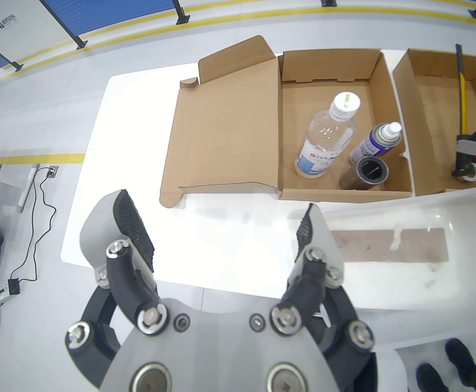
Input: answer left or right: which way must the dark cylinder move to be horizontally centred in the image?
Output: left
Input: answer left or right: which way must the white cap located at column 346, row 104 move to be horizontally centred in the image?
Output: left
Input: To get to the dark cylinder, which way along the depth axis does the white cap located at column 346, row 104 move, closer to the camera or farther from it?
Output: farther
